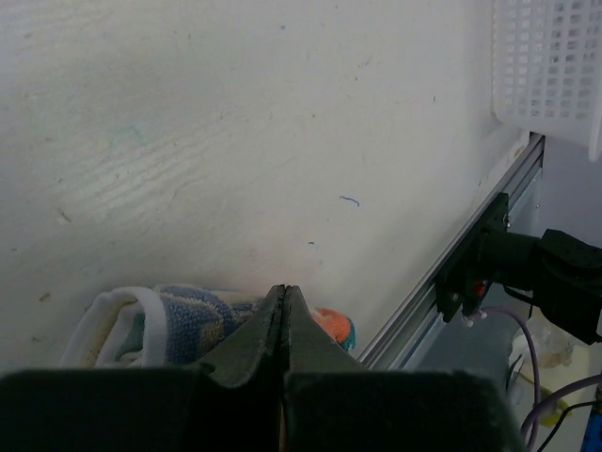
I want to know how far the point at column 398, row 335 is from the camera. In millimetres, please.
345 mm from the camera.
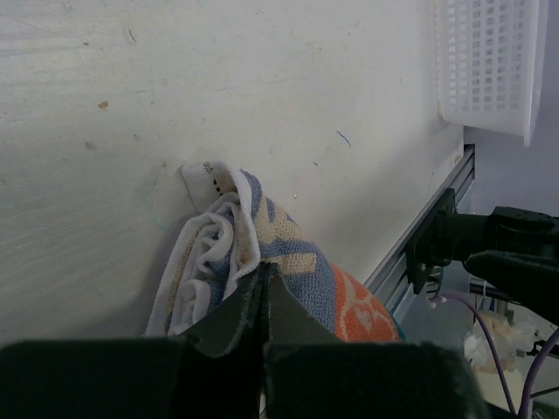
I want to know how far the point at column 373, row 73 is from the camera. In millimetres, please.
292 mm from the camera.
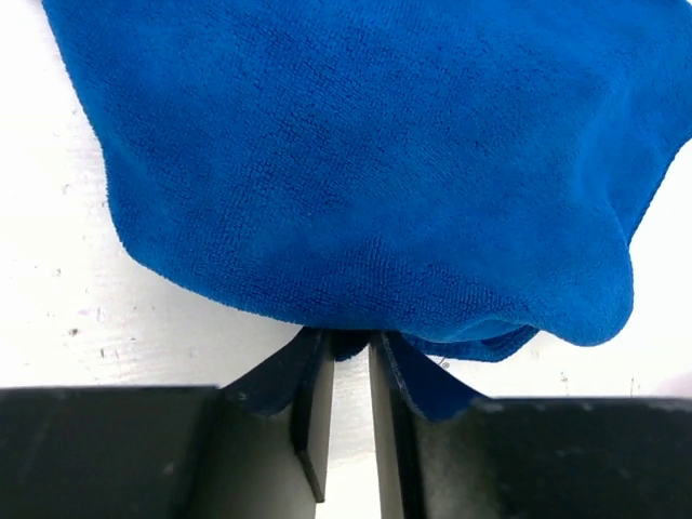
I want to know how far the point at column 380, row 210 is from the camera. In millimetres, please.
120 mm from the camera.
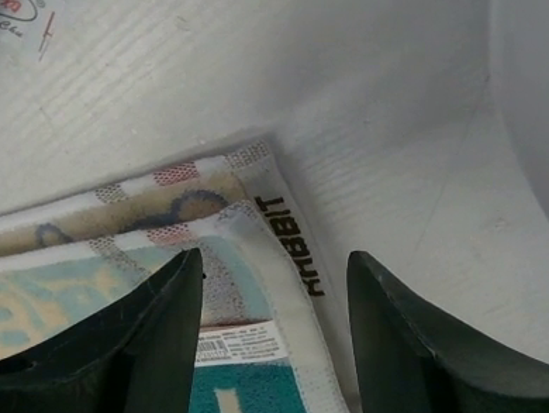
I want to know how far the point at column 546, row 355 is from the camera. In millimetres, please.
202 mm from the camera.
